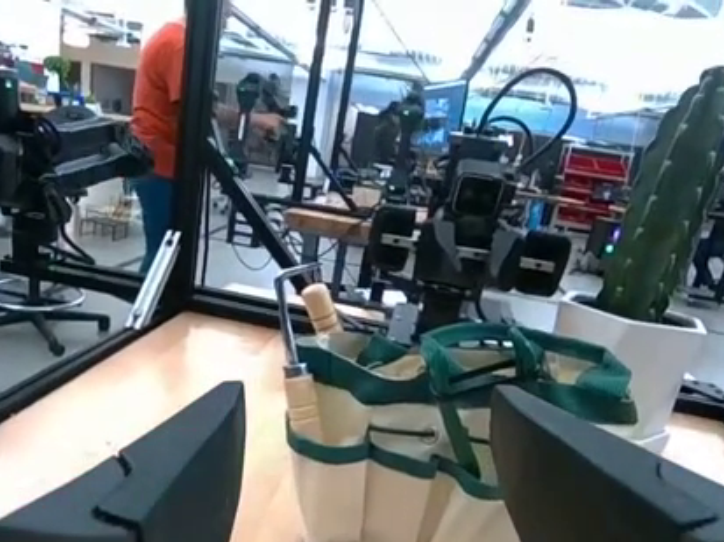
Prompt: How far am I from the bag at (x=411, y=535), measured at the fingertips?
Response: Around 23.7 centimeters

